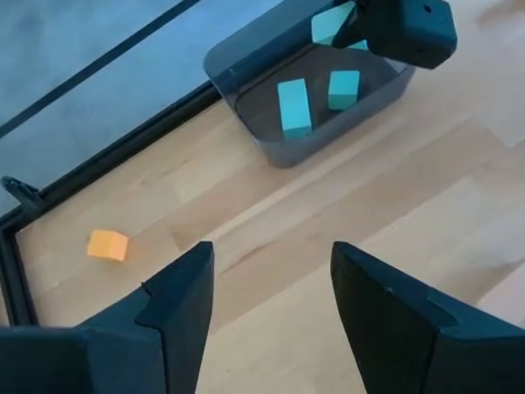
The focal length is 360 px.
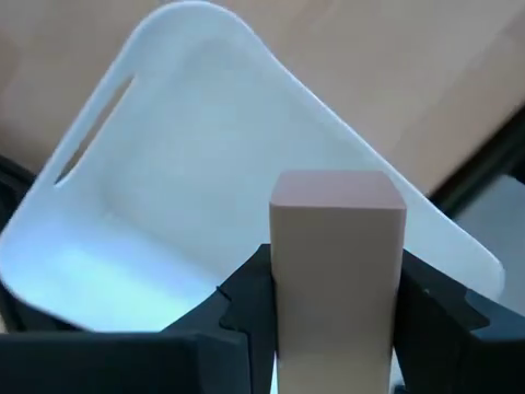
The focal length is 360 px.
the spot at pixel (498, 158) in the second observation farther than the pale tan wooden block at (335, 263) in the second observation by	14.2 centimetres
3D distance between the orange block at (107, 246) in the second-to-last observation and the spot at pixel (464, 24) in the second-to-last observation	47.7 centimetres
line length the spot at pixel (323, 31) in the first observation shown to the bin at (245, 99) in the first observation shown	13.2 centimetres
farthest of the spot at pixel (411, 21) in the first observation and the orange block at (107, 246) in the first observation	The orange block at (107, 246) in the first observation
